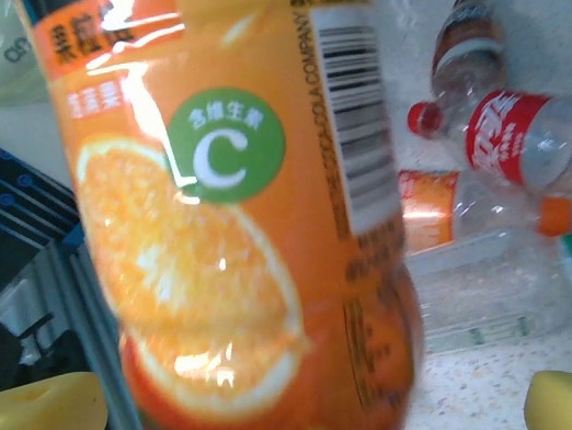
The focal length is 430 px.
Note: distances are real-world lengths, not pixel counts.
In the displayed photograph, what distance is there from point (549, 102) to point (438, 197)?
3.47 inches

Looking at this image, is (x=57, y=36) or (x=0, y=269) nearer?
(x=57, y=36)

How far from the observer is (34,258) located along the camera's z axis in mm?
668

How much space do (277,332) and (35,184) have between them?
26.36 inches

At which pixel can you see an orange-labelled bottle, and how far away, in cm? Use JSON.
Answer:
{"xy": [437, 211], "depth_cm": 28.1}

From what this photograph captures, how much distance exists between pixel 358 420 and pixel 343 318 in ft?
0.06

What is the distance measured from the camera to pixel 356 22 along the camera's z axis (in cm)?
6.5

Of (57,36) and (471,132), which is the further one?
(471,132)

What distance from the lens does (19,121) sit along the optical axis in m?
0.39

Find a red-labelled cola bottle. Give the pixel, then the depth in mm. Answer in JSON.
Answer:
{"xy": [525, 132], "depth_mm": 263}

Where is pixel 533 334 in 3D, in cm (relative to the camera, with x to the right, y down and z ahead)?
(15.2, 7.3, 25.2)

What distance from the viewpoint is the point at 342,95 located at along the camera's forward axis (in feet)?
0.21

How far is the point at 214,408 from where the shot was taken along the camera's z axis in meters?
0.07

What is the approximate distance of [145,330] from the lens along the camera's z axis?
0.07 metres

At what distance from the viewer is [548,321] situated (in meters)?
0.25

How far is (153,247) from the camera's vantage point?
0.07 m

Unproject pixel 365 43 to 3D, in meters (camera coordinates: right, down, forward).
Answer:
(0.012, -0.026, 0.066)

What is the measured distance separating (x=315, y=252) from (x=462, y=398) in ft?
0.80

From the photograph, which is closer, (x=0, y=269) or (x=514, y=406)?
(x=514, y=406)
